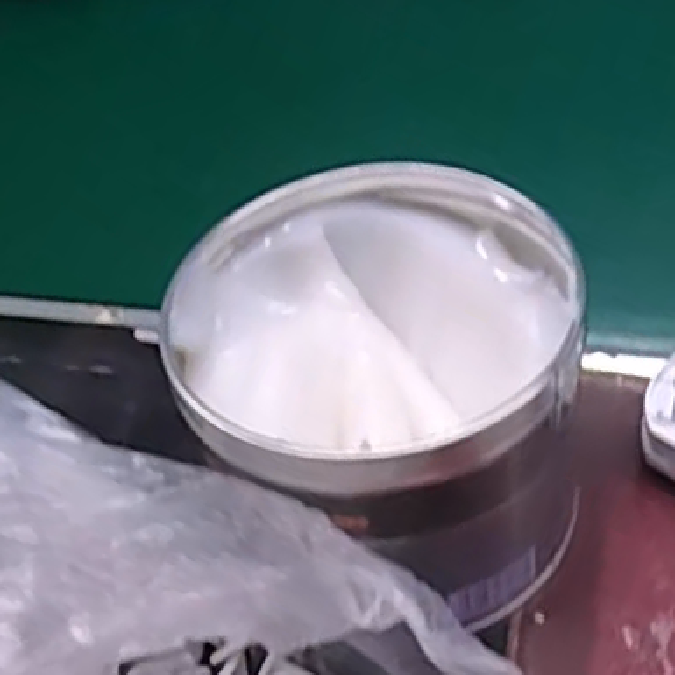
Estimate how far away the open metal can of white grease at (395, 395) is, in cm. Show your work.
Edges: (458, 167), (461, 623)
Physical size ≈ 15.3 cm
Size in pixels = √((461 - 458)² + (623 - 167)²) = 456 px
Focal length ≈ 1020 px
Depth = focal length · physical size / size in pixels = 1020 · 15.3 / 456 = 34.2 cm
